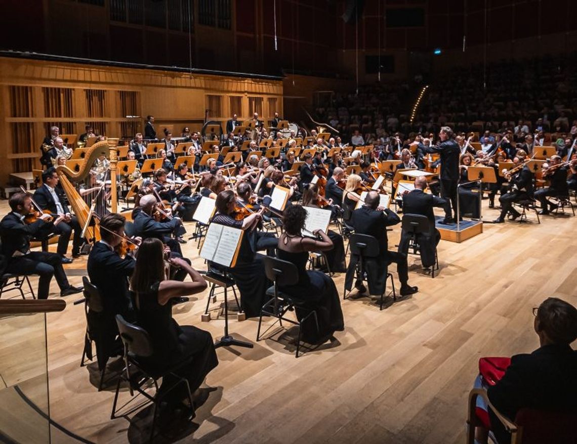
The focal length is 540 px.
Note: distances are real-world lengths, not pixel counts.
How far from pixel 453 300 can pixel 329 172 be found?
19.6 feet

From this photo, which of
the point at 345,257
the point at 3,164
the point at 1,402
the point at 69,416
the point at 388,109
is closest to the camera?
the point at 1,402

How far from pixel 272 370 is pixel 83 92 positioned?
1170 cm

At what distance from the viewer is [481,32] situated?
73.2ft

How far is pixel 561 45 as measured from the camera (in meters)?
20.1

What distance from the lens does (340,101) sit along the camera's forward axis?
20703 millimetres

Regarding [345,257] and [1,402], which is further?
[345,257]

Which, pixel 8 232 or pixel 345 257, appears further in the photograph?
pixel 345 257

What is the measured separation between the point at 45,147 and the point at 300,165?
17.8ft

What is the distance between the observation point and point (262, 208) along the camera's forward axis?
19.9 ft

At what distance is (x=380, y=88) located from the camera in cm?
2153

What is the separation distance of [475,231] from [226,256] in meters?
5.49

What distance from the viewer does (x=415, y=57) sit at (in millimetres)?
23281

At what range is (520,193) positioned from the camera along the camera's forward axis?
377 inches

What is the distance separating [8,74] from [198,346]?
11067 mm

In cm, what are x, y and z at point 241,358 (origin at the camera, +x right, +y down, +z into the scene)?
(-40, 114, 453)

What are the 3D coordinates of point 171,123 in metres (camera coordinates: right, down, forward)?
(-3.46, -2.92, 16.06)

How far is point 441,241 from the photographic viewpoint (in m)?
8.49

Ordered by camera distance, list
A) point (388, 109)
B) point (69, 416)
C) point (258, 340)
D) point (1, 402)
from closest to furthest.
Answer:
point (1, 402) → point (69, 416) → point (258, 340) → point (388, 109)

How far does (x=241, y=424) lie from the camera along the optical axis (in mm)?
3566

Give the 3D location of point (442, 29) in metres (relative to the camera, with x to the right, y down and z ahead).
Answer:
(6.54, -8.22, 23.06)

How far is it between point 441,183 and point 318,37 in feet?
51.0

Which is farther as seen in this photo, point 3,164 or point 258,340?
point 3,164
